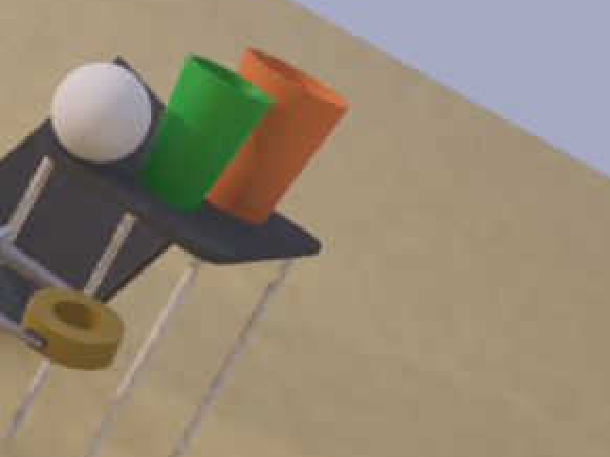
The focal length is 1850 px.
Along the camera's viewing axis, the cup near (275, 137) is 1.30 m out.
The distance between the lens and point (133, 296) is 2.01 m.
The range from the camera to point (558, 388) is 2.73 m.
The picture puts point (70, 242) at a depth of 1.82 m.
